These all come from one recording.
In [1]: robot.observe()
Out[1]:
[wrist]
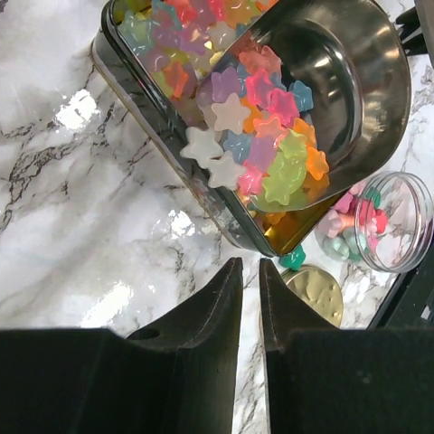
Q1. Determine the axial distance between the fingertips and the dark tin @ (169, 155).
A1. About 9.6 centimetres, forward only.

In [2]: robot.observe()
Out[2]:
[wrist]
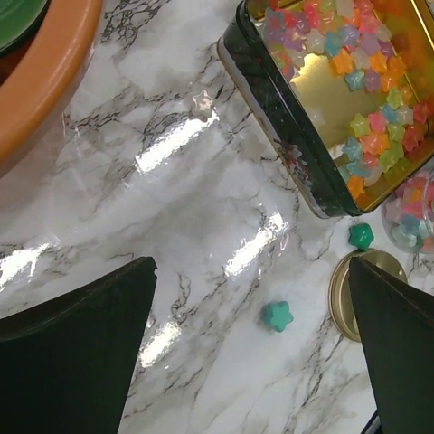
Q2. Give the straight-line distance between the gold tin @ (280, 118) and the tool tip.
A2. About 14.5 centimetres.

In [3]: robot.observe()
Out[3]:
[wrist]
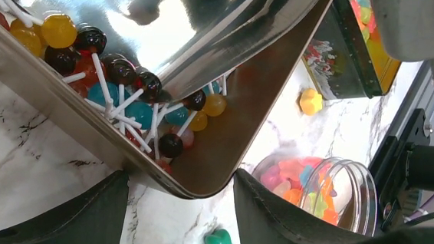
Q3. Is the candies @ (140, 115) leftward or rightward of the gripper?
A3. Pretty sure it's left.

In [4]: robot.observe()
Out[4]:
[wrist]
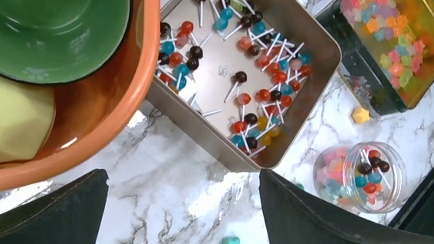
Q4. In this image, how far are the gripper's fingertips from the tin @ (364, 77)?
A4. Approximately 34.9 centimetres.

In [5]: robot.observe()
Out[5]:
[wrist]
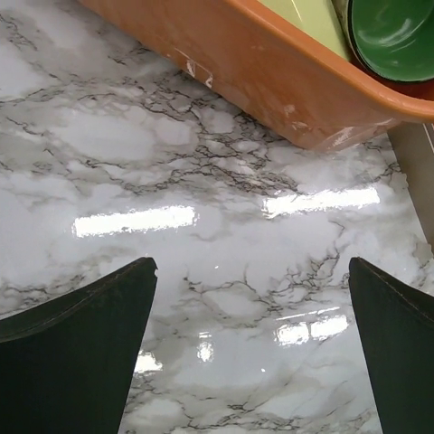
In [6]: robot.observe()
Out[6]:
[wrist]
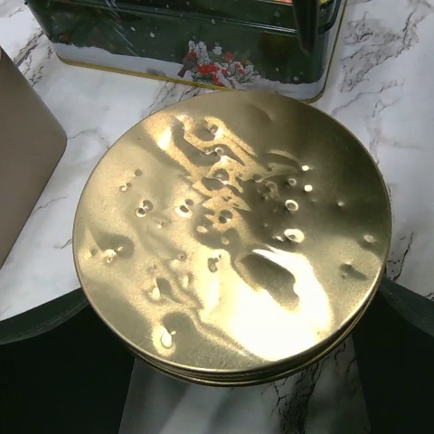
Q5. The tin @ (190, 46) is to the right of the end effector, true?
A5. Nope

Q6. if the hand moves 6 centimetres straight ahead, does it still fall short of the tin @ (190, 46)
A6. Yep

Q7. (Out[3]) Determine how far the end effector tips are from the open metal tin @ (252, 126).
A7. I'd put it at 4.3 centimetres.

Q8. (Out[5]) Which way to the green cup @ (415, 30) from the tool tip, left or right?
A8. Right, I think.

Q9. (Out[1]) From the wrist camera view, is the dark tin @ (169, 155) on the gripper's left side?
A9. Yep

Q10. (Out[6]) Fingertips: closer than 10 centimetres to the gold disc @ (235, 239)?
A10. Yep

